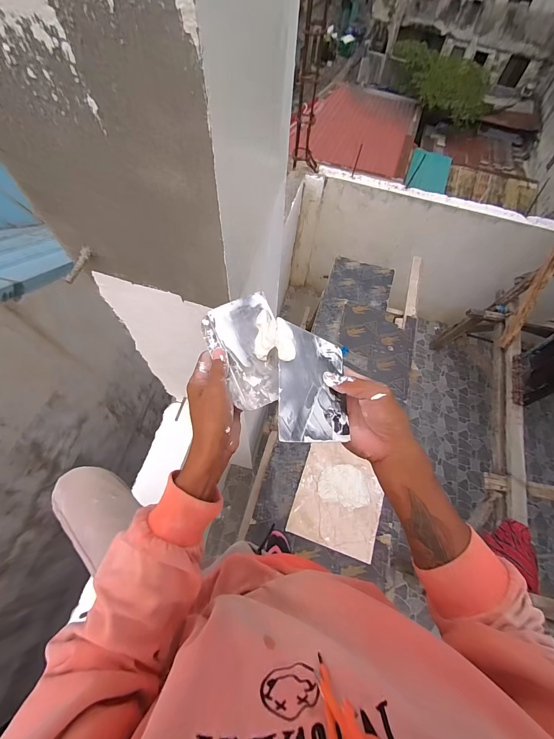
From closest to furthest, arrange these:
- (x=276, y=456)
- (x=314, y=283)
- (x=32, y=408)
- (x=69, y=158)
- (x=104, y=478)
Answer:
1. (x=69, y=158)
2. (x=104, y=478)
3. (x=276, y=456)
4. (x=32, y=408)
5. (x=314, y=283)

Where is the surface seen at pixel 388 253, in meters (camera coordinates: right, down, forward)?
(0.839, -0.867, 2.315)

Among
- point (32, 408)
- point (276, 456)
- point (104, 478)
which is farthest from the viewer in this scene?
point (32, 408)

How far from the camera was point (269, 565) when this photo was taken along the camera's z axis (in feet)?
1.54

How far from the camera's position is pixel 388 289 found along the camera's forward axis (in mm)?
1841

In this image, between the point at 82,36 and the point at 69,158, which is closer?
the point at 82,36

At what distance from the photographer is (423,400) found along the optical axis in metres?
2.57

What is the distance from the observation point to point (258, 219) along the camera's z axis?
22.96 inches

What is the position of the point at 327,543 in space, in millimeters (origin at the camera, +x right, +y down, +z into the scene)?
(210, 721, 1275)

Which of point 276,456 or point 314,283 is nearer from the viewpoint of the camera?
point 276,456

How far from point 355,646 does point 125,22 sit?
566 mm

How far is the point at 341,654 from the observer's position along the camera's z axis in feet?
0.91

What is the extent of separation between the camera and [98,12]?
24.5 cm

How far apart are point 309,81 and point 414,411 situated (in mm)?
2271

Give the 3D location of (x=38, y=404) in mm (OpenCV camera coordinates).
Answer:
(-1610, 237, 2088)

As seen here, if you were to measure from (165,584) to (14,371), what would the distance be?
84.74 inches

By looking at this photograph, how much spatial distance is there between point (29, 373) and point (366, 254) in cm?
249.0

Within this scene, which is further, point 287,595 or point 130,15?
point 287,595

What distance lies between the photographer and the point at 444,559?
1.097 ft

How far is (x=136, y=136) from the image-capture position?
0.32 m

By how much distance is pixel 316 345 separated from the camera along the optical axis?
371mm

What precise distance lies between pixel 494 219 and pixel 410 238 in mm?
491

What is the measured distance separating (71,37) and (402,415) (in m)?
0.46
